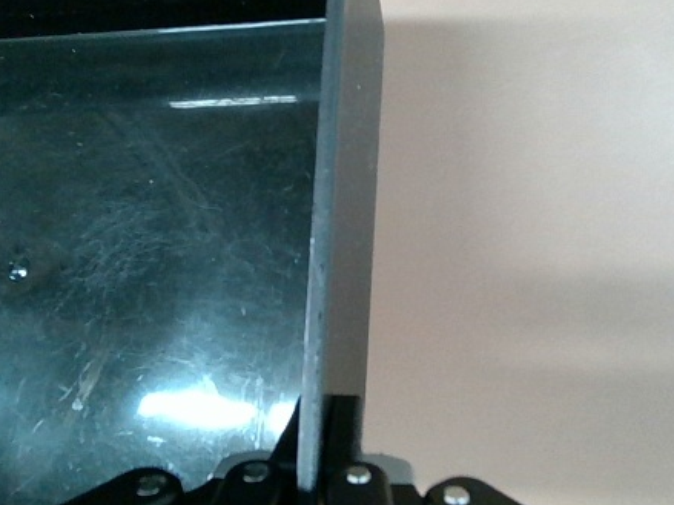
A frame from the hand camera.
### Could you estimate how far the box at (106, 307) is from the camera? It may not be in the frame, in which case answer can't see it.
0.250 meters

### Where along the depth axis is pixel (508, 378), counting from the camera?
0.329 meters

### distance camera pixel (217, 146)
0.251 meters

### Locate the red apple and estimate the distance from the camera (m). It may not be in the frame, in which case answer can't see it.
can't see it

